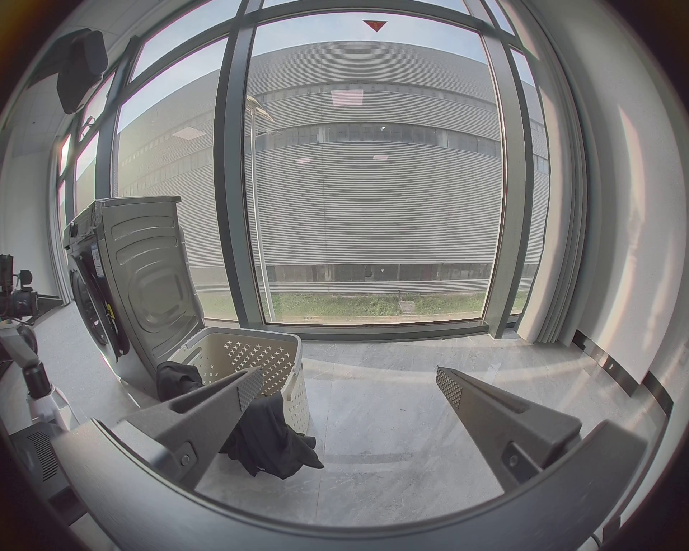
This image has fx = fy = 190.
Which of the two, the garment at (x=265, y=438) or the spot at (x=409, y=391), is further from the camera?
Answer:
Probably the spot at (x=409, y=391).
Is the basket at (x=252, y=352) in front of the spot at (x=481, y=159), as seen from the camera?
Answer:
Yes.
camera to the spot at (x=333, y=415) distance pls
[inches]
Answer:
I'd say 23.3 inches.
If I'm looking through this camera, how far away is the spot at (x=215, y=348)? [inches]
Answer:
21.6 inches or so.
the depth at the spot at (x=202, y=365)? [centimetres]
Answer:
49.2 centimetres or so.
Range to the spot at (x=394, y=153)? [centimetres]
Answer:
Somewhere near 78.1 centimetres.
